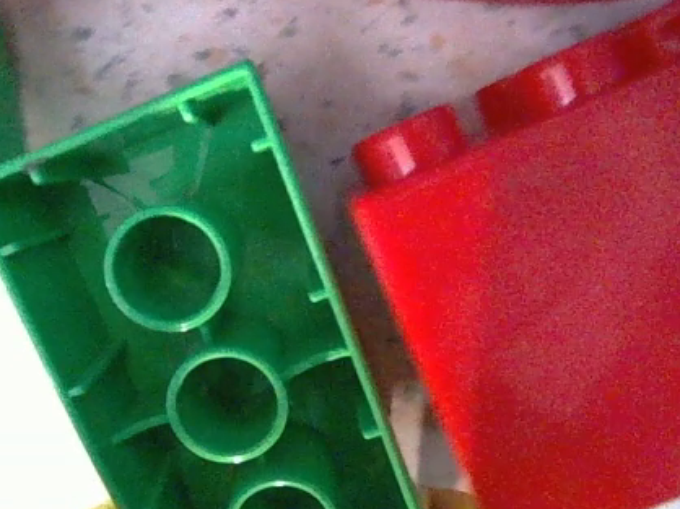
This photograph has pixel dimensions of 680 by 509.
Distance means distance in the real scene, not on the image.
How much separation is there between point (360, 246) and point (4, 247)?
0.044 meters

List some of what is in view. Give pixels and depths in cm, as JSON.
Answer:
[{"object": "red lego", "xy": [592, 332], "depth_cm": 5.8}, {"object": "upside-down green lego", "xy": [210, 381], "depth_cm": 7.8}]

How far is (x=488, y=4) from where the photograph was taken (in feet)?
0.276

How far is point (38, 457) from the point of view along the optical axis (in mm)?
90

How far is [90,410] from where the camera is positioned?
0.067 meters

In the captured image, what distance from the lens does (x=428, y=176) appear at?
0.056 m

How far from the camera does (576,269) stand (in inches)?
2.24

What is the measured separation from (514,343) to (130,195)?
0.170 ft

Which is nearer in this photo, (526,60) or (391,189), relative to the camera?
(391,189)

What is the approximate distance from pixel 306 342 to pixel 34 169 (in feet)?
0.117

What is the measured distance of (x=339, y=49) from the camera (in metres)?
0.084

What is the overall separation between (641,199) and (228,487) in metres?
0.060

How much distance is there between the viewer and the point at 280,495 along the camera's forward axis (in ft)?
0.269

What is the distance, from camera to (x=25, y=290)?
0.065 metres

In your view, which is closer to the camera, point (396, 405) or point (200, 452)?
point (200, 452)

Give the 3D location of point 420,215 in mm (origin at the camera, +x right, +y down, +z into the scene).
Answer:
(7, -3, 56)

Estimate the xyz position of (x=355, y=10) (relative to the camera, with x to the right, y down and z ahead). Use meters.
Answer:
(0.002, -0.031, 0.084)
